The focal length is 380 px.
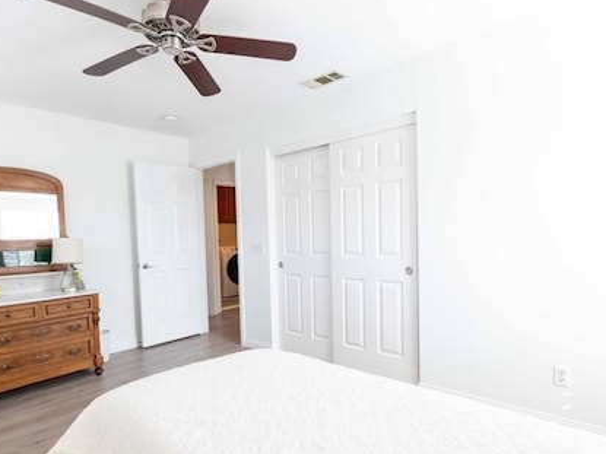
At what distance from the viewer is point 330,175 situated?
332 centimetres

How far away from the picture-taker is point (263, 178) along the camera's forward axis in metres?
3.79

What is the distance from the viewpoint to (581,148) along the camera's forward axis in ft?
7.10

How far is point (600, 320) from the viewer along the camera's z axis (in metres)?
2.10

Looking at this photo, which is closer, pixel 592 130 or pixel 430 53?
pixel 592 130

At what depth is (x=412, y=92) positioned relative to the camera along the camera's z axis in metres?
2.80

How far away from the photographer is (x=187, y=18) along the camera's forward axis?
166 centimetres

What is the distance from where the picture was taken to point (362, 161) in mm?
3114

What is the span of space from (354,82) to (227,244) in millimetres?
4245

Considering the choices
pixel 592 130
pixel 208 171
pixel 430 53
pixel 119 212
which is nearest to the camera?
pixel 592 130

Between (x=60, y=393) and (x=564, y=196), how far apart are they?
3671mm

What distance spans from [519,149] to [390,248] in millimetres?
1048

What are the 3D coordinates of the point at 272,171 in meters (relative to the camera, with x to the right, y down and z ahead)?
(-0.31, -0.53, 3.78)

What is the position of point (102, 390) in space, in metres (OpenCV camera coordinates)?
(-1.58, 1.29, 2.84)

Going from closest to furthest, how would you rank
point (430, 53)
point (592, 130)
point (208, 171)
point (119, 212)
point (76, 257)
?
point (592, 130) → point (430, 53) → point (76, 257) → point (119, 212) → point (208, 171)

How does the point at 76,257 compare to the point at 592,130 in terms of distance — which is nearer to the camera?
the point at 592,130

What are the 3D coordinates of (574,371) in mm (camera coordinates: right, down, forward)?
(1499, 811, 2167)

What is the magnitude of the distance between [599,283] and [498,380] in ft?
2.61

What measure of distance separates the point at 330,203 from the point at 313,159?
47cm

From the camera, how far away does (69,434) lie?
1.28 m

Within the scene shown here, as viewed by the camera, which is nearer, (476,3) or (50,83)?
(476,3)

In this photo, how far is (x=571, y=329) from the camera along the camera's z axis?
218cm

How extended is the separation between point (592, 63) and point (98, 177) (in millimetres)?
3942
